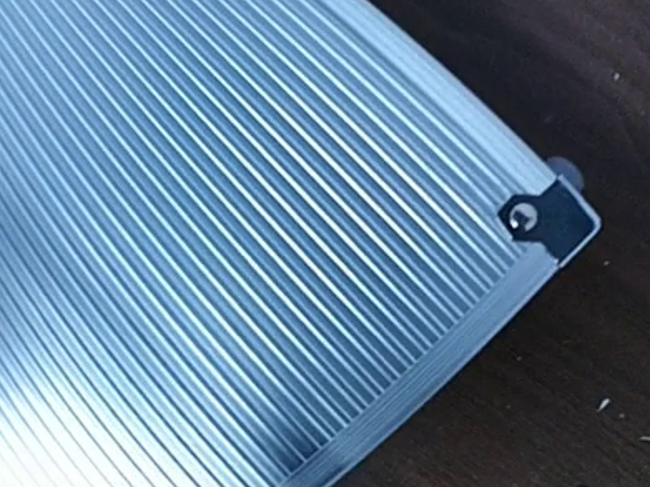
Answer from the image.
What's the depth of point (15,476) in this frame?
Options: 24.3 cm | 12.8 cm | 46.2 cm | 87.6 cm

12.8 cm

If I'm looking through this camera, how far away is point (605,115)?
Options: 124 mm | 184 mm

184 mm

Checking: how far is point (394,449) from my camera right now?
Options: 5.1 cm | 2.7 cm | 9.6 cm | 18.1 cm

18.1 cm

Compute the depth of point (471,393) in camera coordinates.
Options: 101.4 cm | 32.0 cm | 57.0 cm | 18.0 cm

18.0 cm

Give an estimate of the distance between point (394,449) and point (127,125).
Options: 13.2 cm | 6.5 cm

13.2 cm

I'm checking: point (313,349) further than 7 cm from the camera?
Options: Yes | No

Yes

